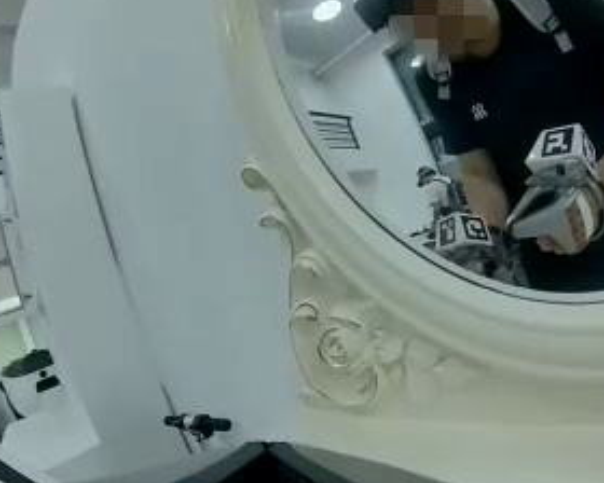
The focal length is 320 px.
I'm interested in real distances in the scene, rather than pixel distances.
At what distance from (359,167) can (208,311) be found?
1.334 feet

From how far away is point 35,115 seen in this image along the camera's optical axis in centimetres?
82.9

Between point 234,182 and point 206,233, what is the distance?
124 millimetres

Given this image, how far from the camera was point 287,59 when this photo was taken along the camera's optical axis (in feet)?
1.190

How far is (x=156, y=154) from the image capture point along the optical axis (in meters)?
0.614

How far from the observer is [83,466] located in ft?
2.153

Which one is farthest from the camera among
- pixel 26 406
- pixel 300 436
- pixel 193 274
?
pixel 26 406

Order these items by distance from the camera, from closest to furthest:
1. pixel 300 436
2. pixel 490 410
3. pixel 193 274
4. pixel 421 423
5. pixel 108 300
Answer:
pixel 490 410, pixel 421 423, pixel 300 436, pixel 193 274, pixel 108 300

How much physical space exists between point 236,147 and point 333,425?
38.3 cm

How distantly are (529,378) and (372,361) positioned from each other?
148mm

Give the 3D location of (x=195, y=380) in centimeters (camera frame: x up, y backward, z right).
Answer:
(-32.6, -69.6, -25.1)

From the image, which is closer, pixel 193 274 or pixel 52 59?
pixel 193 274

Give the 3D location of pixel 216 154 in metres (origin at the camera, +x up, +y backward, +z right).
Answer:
(0.134, -0.481, -0.127)

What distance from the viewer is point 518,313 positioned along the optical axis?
8.57 inches

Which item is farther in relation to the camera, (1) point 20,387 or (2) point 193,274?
(1) point 20,387

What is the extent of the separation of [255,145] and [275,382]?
0.364 metres

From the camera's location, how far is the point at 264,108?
34.4 centimetres

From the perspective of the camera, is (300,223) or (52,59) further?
(52,59)

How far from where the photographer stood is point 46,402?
1.603 m

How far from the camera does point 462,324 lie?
240 mm

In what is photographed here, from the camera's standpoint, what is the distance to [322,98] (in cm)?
34.8

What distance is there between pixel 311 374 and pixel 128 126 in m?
0.669

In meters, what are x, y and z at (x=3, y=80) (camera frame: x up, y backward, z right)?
(2.012, -2.777, -3.377)
